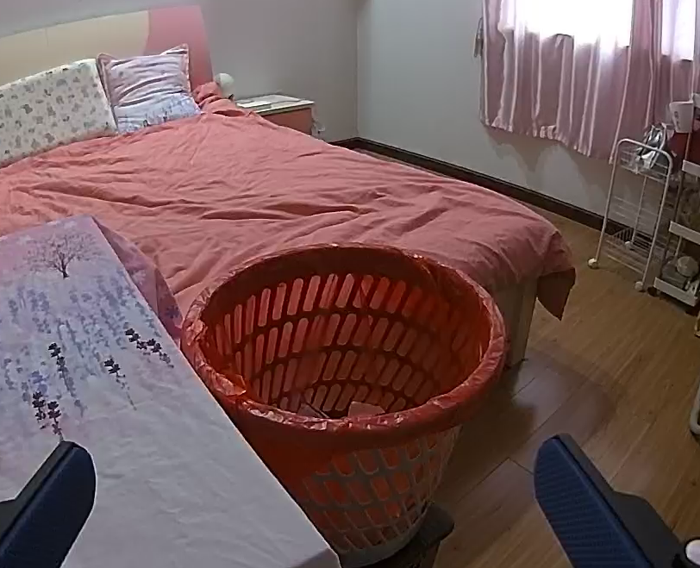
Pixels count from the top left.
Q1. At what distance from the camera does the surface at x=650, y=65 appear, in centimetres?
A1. 188.6

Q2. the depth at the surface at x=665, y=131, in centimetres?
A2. 175.4

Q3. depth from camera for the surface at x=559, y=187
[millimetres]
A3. 2557

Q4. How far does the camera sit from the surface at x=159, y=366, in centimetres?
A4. 37.6

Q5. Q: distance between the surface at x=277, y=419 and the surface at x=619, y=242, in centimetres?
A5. 227.4

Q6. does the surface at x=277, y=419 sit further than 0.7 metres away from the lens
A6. No

